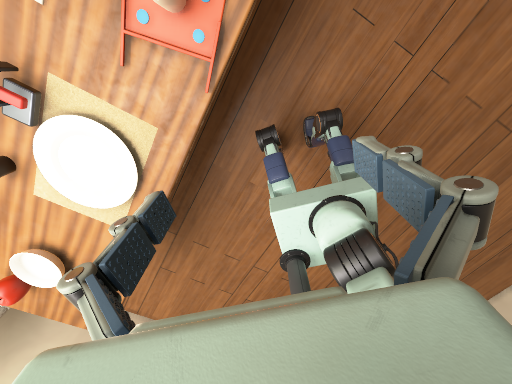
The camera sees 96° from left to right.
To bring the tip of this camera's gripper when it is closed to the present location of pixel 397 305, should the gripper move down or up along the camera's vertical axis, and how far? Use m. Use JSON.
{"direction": "down", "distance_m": 0.028}

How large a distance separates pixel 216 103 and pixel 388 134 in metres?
1.084

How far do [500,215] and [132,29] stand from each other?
2.494m

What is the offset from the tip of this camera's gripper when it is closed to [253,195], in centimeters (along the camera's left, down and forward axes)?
(1.9, 3.4, 150.3)

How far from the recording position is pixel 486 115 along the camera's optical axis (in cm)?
140.2

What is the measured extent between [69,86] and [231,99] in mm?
874

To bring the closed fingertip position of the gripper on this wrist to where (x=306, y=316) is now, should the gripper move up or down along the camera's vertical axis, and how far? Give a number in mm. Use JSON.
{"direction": "down", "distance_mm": 31}

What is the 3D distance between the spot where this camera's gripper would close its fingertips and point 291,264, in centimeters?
52.2

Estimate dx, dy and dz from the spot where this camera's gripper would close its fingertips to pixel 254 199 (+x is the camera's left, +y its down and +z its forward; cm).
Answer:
(1.2, 6.3, 151.8)

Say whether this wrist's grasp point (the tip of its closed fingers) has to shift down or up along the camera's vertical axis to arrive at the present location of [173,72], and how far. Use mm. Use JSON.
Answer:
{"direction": "up", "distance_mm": 300}

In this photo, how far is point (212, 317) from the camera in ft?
0.176

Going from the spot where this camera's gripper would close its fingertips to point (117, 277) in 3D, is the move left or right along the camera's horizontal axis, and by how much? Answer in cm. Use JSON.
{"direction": "left", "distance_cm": 6.9}

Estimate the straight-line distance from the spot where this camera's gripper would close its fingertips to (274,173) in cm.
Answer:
72.6

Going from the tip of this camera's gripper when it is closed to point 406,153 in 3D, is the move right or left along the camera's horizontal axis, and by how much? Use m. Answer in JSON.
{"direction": "right", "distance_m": 0.075}

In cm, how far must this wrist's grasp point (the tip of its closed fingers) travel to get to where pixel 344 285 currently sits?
37.3

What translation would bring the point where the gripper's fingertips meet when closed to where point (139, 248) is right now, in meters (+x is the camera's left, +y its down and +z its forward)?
(0.068, 0.041, -0.036)

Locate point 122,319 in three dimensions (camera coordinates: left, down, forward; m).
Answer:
(0.046, 0.044, 0.081)

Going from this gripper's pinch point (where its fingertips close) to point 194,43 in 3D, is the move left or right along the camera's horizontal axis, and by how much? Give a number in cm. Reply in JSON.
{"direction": "left", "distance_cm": 14.9}

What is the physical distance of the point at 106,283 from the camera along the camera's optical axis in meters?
0.113

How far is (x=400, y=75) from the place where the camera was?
130.5 cm
